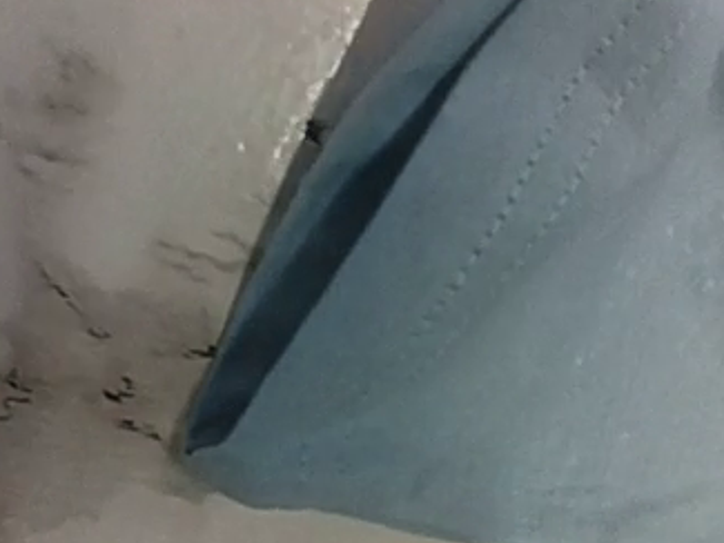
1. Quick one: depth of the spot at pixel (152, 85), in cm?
9.7
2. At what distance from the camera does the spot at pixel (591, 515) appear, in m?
0.132
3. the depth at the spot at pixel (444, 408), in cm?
11.8
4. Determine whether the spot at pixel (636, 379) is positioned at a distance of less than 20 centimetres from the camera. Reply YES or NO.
YES
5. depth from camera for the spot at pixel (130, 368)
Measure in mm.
104
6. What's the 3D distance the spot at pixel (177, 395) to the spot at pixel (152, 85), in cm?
4.4
